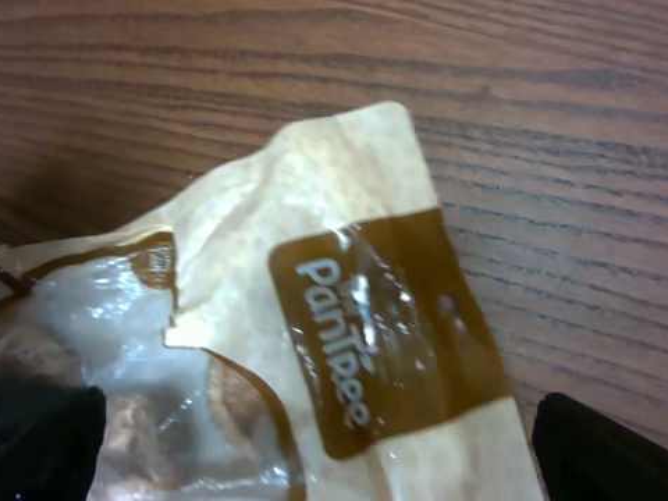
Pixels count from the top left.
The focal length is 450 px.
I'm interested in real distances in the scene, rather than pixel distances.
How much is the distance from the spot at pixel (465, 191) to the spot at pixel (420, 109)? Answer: Roughly 4 cm
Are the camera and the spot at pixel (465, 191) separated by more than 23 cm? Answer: No
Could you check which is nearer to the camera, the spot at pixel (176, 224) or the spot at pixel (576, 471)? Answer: The spot at pixel (576, 471)
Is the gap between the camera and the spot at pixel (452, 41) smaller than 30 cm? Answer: Yes
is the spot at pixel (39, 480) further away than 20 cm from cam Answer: No
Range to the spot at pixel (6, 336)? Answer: Roughly 16 cm
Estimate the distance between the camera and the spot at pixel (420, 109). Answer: Roughly 17 cm
